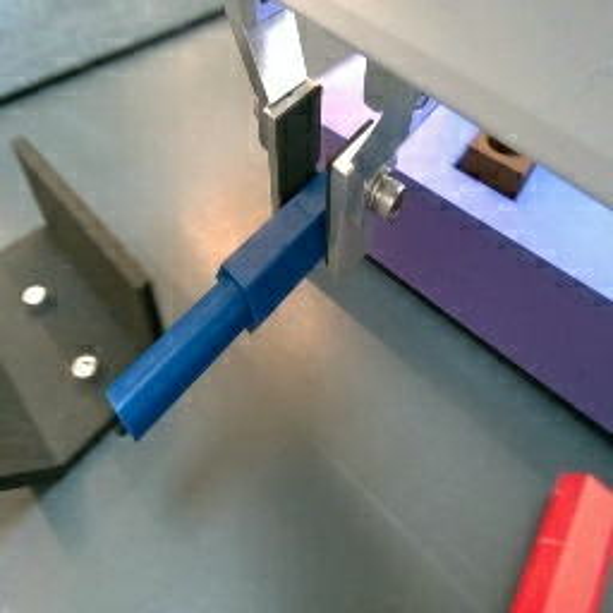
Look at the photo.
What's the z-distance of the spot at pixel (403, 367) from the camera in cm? 20cm.
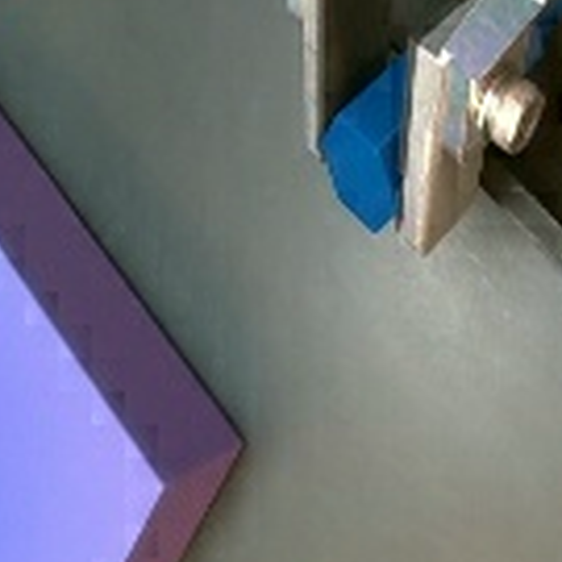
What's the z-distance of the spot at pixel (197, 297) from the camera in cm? 27cm.
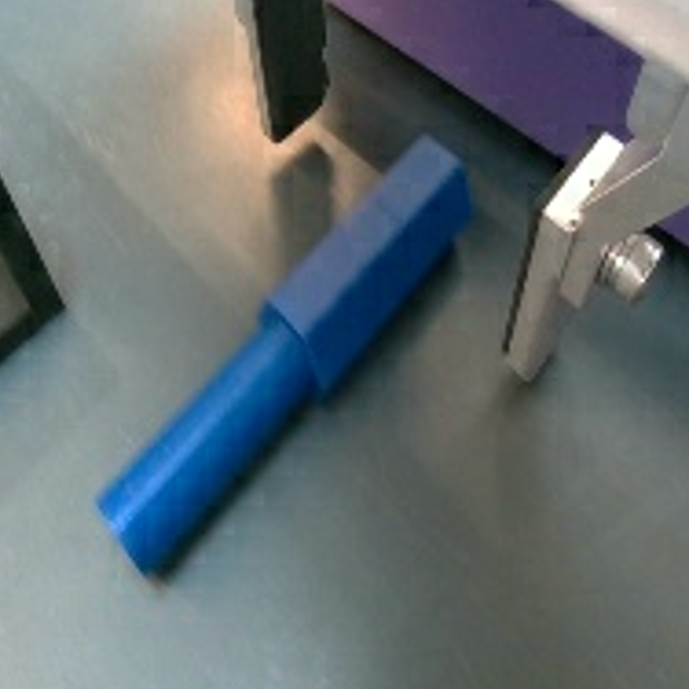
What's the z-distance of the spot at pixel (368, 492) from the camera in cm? 13cm.
